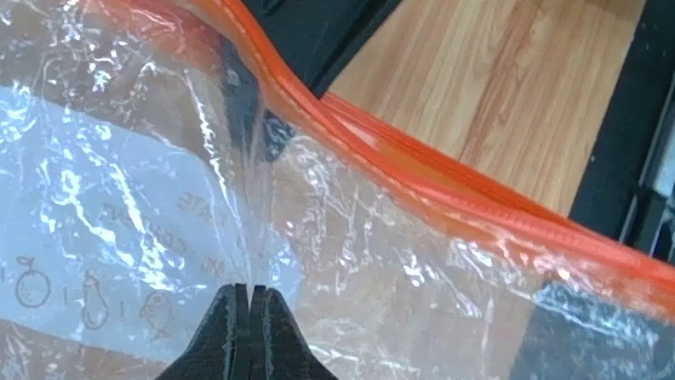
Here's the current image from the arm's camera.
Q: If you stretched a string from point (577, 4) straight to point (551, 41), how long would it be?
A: Around 1.3 inches.
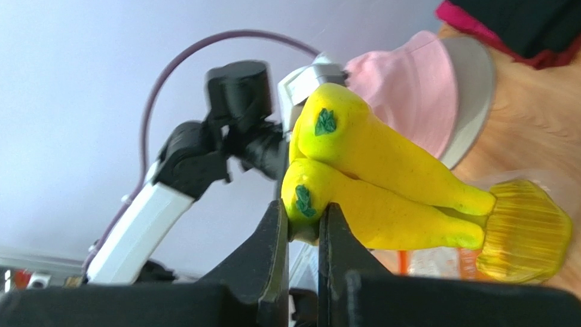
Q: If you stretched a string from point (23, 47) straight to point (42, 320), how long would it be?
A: Around 31.0 inches.
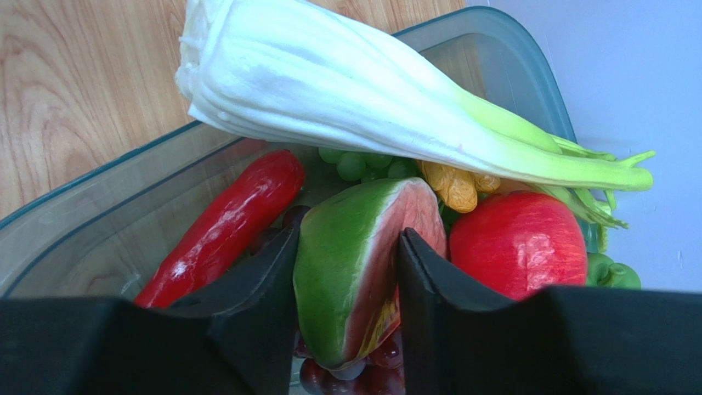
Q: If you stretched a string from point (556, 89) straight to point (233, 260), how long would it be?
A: Around 9.9 inches.
